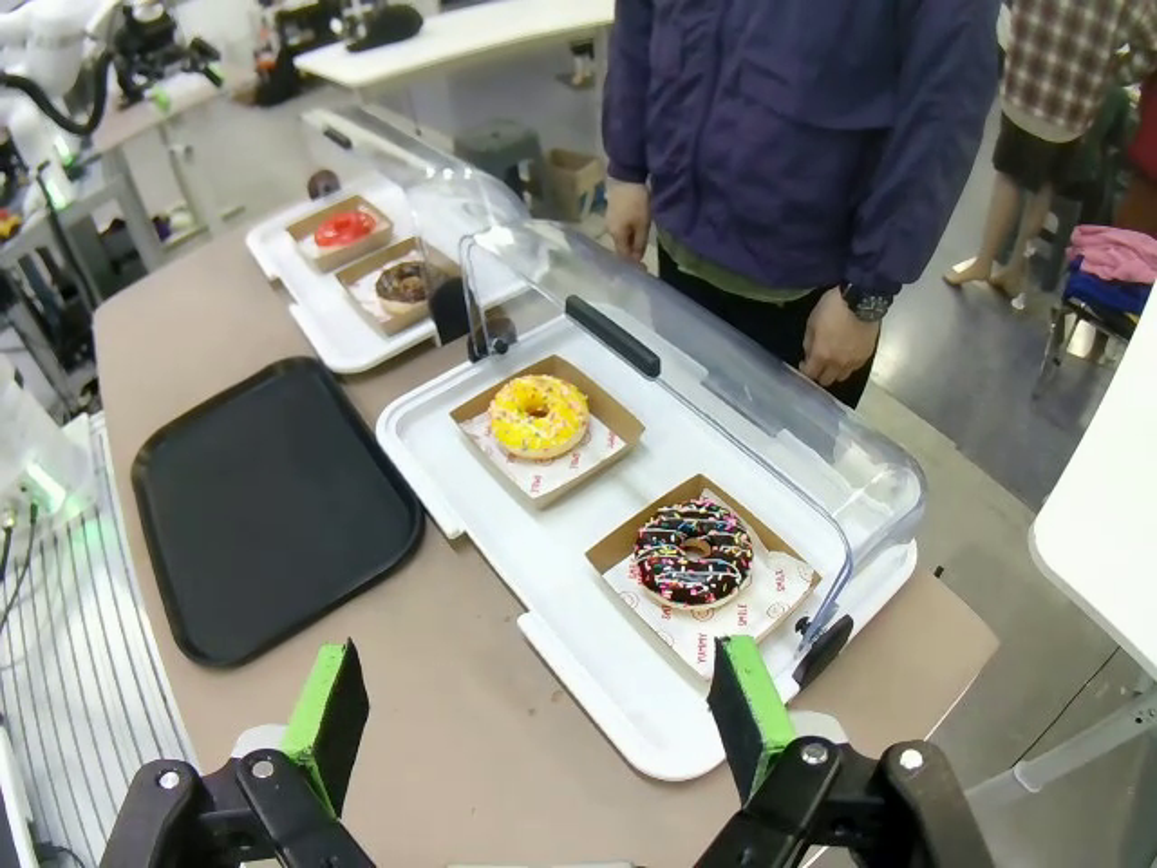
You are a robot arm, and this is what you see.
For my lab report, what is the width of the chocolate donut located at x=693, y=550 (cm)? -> 9.1 centimeters or so.
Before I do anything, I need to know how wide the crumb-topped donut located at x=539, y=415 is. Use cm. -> roughly 9.0 centimeters
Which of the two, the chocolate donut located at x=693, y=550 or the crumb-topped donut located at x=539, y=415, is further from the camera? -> The crumb-topped donut is the farther one.
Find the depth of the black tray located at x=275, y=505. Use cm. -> I'd say 59.7 centimeters.
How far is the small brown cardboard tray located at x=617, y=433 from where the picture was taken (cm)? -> The small brown cardboard tray located at x=617, y=433 sits about 61.5 centimeters away.
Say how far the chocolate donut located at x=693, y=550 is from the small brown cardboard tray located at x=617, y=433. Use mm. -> Somewhere around 160 millimeters.
